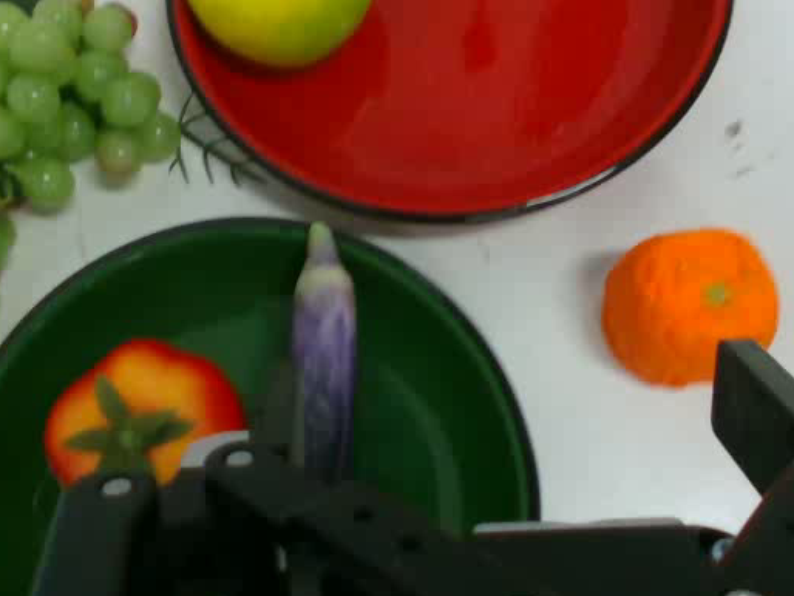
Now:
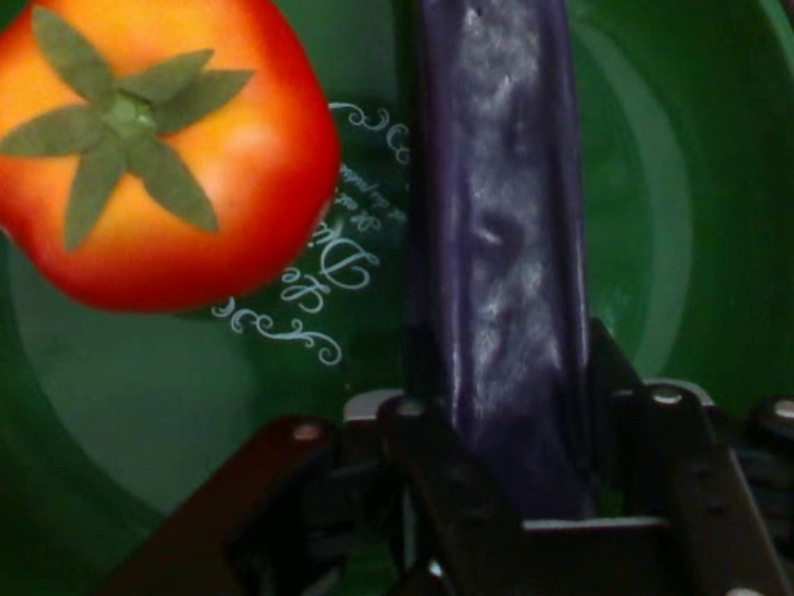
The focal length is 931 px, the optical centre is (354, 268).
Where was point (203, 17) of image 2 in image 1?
[181, 388]
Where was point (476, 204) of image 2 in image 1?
hidden
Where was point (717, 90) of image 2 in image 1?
[485, 454]
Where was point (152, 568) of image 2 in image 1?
on the gripper
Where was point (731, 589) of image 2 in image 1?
on the gripper
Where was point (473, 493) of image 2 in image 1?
out of view
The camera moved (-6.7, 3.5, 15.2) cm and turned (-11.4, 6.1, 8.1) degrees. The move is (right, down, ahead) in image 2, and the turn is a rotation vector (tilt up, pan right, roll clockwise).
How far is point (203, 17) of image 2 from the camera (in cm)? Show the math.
Match in image 1: (181, 388)
Lens distortion: small
Without the rotation = (181, 388) rotated by (11.4, -6.1, -8.1) degrees = (84, 234)
Parallax in y = 234 - 17 = 217 px
Pixels from centre = 234 - 268 = -34 px
Depth = (focal length * move down - pixels from centre * move ahead) / parallax = (931 * 3.5 - (-34) * 15.2) / 217 = (3258.5 - (-516.8)) / 217 = 3775.3 / 217 = 17.4 cm
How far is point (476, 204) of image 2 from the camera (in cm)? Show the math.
Match in image 1: hidden, so can't triangulate
Estimated depth ~ 17.5 cm
